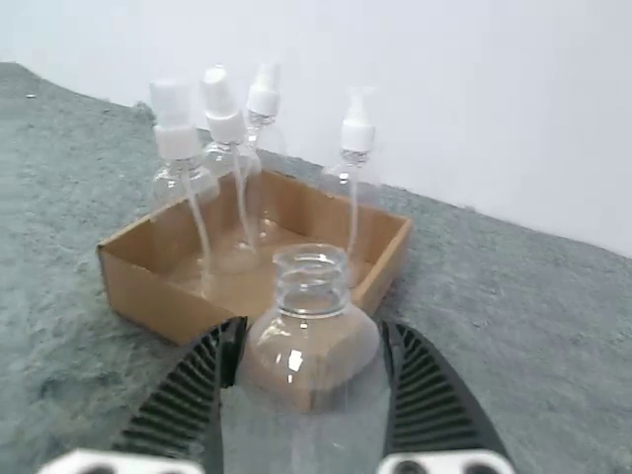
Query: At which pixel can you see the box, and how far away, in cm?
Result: (158, 287), 25.3 centimeters
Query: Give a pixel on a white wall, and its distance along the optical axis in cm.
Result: (473, 98), 40.8 centimeters
